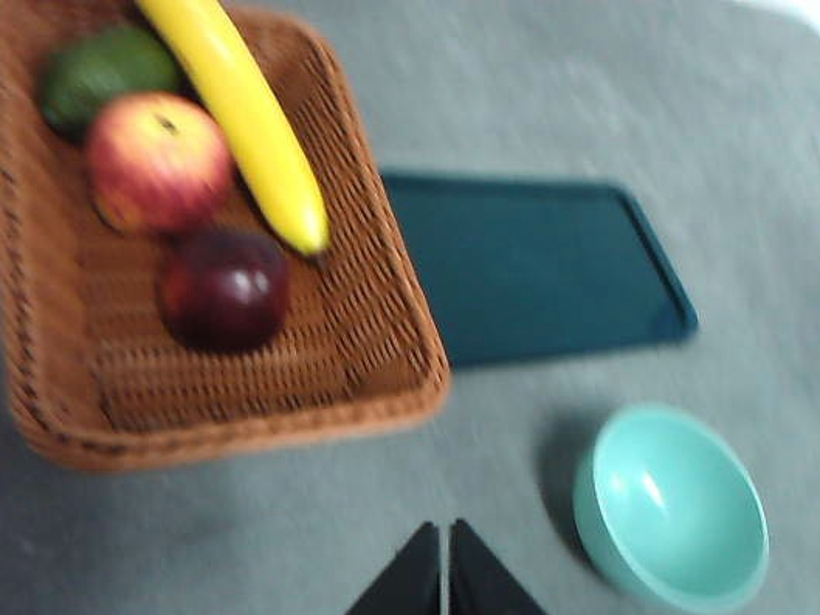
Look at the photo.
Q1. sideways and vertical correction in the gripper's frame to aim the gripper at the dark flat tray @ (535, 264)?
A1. Right: 6.6 cm, then down: 3.7 cm.

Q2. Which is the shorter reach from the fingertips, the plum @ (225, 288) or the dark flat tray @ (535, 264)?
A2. The plum.

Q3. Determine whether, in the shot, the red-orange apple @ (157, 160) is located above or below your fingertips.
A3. Above.

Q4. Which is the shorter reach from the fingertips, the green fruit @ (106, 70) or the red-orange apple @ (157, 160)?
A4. The red-orange apple.

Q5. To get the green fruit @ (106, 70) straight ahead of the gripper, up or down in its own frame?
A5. Up.

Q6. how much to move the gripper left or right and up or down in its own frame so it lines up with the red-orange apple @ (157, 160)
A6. Left: 14.1 cm, then up: 4.7 cm.

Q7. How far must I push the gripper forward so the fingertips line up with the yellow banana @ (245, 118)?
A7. 32.1 cm.

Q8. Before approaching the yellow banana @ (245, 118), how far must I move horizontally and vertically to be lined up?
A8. Left: 11.5 cm, then up: 6.6 cm.

